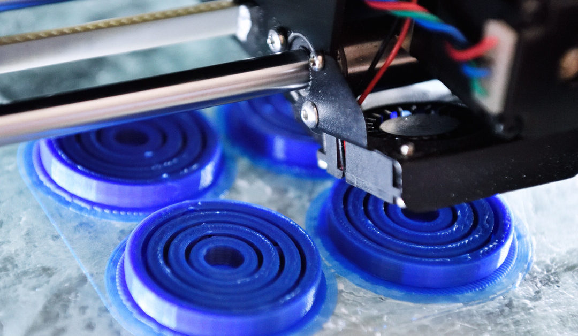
<question>Along whichever side is longest, how long is the blue 3d printed disc at column 219, row 271?
1: 7.0 centimetres 2: 4.5 centimetres</question>
<answer>2</answer>
<question>What's the distance from my viewpoint to the blue 3d printed disc at column 219, row 271?
1: 11.2 centimetres 2: 5.5 centimetres 3: 22.8 centimetres</question>
<answer>3</answer>
